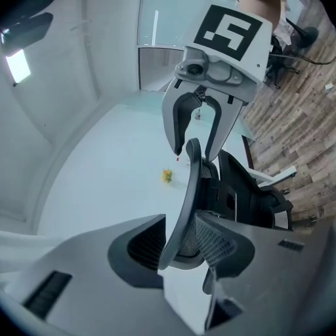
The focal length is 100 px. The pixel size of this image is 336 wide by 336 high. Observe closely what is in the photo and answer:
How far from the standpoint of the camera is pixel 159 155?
1118 mm

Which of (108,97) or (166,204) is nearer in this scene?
(166,204)

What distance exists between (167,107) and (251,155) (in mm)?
1839

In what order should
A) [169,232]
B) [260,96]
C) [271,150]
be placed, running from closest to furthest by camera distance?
[169,232], [271,150], [260,96]

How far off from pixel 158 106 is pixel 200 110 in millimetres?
759

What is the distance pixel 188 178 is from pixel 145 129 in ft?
2.91

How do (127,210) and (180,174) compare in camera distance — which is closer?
(127,210)

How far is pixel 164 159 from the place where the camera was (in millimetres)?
1098

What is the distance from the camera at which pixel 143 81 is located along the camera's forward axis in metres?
1.91

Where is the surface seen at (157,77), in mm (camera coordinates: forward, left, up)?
(2423, 386, 2759)

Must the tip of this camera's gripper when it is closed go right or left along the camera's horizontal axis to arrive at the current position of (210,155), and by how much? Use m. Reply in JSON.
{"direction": "right", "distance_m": 0.039}

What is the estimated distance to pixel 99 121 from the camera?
142.4 cm

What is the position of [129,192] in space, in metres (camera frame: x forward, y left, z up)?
(0.921, 0.376, -0.235)

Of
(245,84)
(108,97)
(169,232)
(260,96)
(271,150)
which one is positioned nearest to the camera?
(245,84)

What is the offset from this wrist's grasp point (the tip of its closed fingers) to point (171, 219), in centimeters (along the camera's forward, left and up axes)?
(70.9, -0.4, -40.2)

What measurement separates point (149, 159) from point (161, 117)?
0.79 metres

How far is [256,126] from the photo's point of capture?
1246 mm

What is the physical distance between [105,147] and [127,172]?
497mm

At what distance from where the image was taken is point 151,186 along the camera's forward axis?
0.95 metres

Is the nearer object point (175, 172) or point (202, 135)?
point (175, 172)

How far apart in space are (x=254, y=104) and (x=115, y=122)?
2543 millimetres

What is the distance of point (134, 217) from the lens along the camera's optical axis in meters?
0.82

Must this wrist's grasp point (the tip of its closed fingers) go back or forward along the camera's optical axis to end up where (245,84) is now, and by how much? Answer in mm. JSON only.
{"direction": "back", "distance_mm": 38}

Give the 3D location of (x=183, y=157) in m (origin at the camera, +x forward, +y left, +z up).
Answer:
(1.106, -0.173, 0.116)

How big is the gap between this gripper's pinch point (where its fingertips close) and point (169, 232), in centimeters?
83.0

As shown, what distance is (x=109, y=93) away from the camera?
79.81 inches

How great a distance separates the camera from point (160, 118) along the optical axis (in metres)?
1.46
